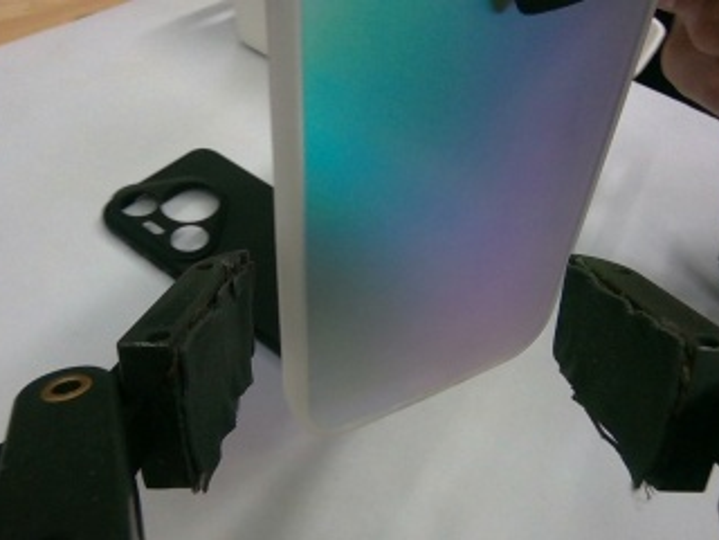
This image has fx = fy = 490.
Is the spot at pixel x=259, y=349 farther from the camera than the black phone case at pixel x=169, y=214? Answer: No
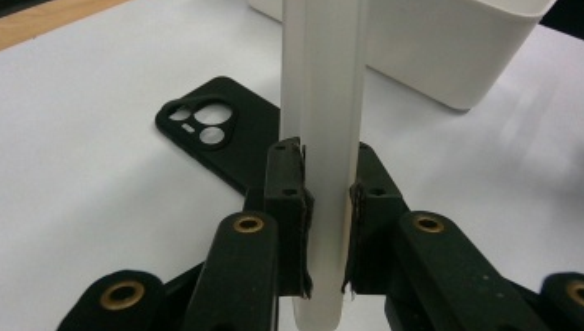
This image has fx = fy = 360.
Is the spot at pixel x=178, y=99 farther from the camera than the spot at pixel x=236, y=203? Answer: Yes
